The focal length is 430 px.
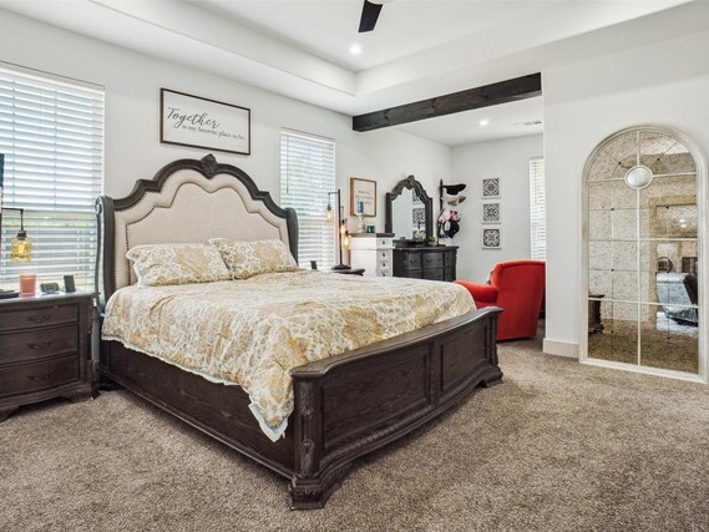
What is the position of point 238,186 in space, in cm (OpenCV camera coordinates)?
(-118, -81, 441)

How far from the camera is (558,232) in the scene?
4099 millimetres

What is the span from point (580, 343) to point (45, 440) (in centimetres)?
408

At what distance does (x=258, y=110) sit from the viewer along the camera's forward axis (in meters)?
4.67

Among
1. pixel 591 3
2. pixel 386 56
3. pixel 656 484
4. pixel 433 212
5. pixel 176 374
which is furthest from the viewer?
pixel 433 212

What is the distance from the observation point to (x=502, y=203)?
23.2 ft

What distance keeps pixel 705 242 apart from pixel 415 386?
269 cm

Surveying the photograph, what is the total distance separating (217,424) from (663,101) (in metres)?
4.12

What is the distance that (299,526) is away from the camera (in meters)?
1.65

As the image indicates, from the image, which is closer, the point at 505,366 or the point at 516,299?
the point at 505,366

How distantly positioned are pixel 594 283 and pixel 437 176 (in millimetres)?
3870

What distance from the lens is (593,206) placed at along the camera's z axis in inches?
154

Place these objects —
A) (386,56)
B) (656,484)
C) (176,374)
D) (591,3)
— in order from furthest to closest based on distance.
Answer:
1. (386,56)
2. (591,3)
3. (176,374)
4. (656,484)

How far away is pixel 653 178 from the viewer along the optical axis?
3.59 meters

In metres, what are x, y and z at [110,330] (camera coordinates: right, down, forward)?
(-1.81, 0.48, 3.22)

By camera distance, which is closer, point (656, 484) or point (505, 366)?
point (656, 484)

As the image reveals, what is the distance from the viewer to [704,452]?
2.21m

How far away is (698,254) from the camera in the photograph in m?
3.43

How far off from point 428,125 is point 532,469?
17.0 ft

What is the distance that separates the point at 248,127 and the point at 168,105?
2.73ft

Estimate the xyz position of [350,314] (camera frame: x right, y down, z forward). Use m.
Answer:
(-0.02, 0.25, 2.22)

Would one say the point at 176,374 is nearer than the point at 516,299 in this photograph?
Yes

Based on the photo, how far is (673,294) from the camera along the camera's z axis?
11.6 ft
